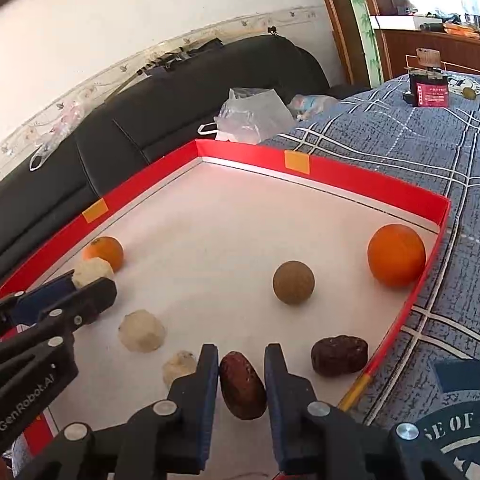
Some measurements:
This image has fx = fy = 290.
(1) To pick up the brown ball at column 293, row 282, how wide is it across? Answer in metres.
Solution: 0.022 metres
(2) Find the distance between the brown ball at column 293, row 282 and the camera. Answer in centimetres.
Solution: 14.2 centimetres
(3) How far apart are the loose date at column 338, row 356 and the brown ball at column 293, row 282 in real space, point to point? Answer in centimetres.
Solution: 4.4 centimetres
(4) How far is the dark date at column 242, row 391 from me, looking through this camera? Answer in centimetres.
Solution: 10.6 centimetres
